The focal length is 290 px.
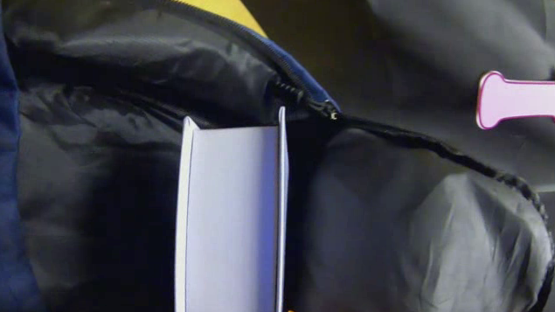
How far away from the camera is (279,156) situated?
0.11m

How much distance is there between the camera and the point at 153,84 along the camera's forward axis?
0.14m

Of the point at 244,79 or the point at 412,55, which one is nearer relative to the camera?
the point at 244,79

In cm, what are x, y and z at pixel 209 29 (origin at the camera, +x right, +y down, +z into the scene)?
(-3.2, -7.6, 12.8)

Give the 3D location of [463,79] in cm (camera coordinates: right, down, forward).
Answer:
(32.4, -16.9, 38.8)

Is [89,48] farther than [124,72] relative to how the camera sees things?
No

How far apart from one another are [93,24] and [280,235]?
0.13 meters

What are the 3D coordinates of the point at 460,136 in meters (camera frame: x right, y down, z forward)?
(0.366, -0.063, 0.471)

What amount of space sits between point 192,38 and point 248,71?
39 millimetres

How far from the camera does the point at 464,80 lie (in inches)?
15.42

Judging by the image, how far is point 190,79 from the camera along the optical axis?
142 mm

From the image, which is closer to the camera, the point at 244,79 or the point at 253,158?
the point at 253,158

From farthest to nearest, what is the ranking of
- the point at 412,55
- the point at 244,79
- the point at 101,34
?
the point at 412,55 → the point at 244,79 → the point at 101,34

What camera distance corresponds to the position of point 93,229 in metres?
0.13

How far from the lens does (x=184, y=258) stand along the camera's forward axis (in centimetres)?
9.5

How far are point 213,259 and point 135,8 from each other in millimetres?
132

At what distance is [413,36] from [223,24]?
0.36m

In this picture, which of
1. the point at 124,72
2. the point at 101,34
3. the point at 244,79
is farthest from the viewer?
the point at 244,79

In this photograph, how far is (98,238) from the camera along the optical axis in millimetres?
133

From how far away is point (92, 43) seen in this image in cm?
9.5

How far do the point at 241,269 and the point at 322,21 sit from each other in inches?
16.99

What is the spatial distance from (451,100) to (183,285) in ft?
1.85

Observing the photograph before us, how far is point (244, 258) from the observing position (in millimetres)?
97
